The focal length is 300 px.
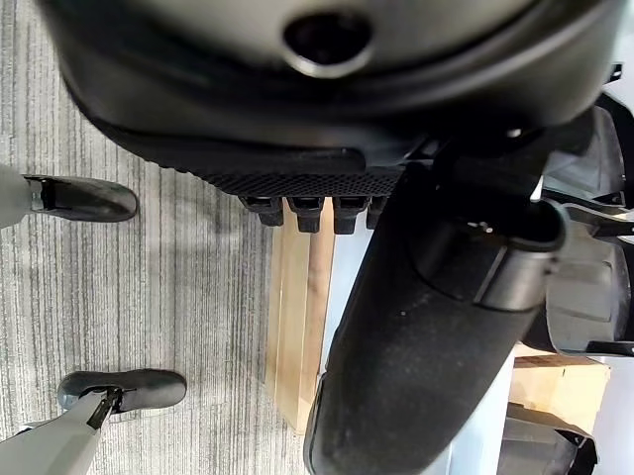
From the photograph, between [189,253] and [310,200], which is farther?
[189,253]

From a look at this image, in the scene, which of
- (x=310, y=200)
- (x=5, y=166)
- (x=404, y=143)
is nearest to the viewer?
(x=404, y=143)

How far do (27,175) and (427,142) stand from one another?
62.7cm

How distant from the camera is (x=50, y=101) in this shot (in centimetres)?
45.0

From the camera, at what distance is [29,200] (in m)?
0.45

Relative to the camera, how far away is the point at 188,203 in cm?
54.2

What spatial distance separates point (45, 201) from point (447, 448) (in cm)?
62.1

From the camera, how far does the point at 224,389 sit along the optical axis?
0.60 metres

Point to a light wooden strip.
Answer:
(297,317)

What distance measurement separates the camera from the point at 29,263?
0.47 meters

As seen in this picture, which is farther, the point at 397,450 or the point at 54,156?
the point at 54,156

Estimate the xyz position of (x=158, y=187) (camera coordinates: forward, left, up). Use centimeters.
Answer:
(52.3, 30.1, 11.4)

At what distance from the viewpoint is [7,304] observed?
0.46 m

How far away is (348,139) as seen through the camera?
60 mm

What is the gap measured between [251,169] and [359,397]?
6.4 cm

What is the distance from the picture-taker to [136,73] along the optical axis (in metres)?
0.05

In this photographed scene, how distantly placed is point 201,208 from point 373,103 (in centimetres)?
55.8

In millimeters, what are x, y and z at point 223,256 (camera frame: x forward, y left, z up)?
(574, 207, -8)
